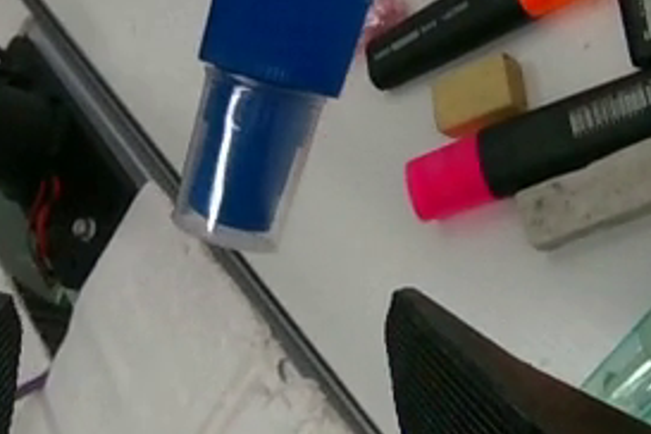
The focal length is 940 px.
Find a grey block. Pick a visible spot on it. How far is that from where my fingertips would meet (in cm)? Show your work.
Where the fingertips would meet: pixel (203, 290), depth ≈ 14.9 cm
Grey block: pixel (640, 180), depth ≈ 29.6 cm
Forward = object depth - fingertip depth = 29.6 - 14.9 = 14.7 cm
Right of the fingertips ≈ 13.7 cm
Down from the fingertips ≈ -1.7 cm
Straight-line distance = √(forward² + right² + down²) = √(14.7² + 13.7² + (-1.7)²) = 20.2 cm
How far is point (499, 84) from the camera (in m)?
0.343
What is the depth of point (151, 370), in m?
0.457
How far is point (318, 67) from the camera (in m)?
0.126
